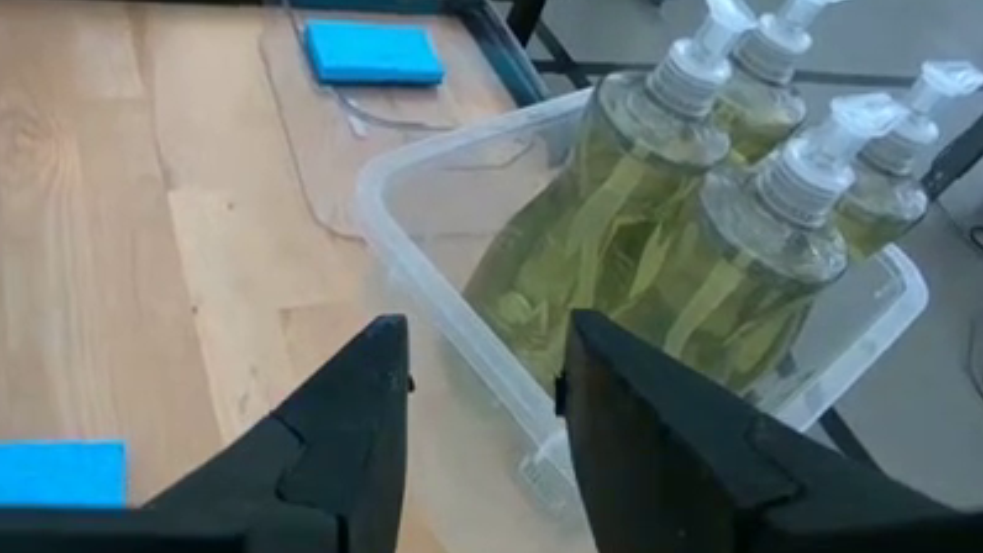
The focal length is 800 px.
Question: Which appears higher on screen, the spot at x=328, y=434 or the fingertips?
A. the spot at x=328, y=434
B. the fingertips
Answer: B

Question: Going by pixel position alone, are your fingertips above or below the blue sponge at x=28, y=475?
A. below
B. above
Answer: B

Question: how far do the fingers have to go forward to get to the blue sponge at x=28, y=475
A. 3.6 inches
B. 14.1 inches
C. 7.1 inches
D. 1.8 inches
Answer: C

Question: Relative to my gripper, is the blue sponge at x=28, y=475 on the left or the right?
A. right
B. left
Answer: B

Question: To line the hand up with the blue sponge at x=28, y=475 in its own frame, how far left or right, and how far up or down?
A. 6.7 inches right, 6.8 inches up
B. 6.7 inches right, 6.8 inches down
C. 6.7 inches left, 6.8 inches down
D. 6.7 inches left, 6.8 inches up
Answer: C

